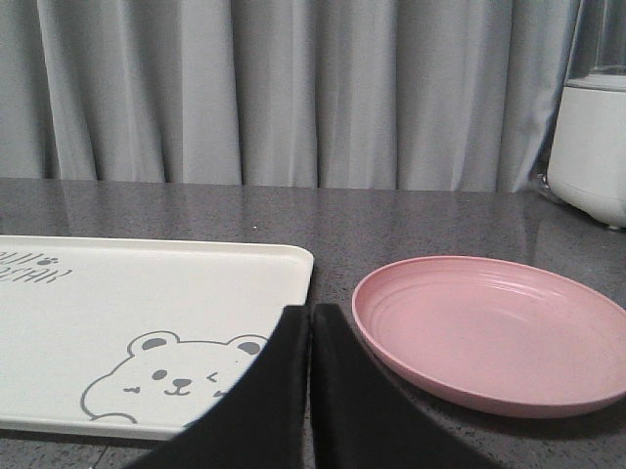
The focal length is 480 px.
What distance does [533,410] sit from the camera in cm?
26.4

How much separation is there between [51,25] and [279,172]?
40.7 centimetres

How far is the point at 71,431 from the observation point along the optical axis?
10.80 inches

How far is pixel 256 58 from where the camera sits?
75.3 centimetres

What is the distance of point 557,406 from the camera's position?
26.2 cm

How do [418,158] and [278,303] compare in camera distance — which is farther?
[418,158]

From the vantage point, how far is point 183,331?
370 millimetres

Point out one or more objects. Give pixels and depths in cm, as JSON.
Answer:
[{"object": "white appliance", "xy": [592, 147], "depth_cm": 59.1}]

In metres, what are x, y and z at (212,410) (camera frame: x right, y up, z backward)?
(-0.015, -0.028, -0.073)

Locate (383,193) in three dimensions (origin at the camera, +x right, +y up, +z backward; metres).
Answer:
(0.112, 0.041, -0.760)

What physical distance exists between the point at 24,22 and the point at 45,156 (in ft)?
0.706

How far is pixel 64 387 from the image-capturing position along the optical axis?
30.9 centimetres

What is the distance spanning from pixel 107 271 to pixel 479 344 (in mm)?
342

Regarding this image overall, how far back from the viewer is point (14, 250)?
522 mm

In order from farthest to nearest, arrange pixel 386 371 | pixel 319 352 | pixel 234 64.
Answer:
1. pixel 234 64
2. pixel 386 371
3. pixel 319 352

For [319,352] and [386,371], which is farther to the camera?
[386,371]

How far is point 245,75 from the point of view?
75.7cm

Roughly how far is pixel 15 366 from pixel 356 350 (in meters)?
0.322
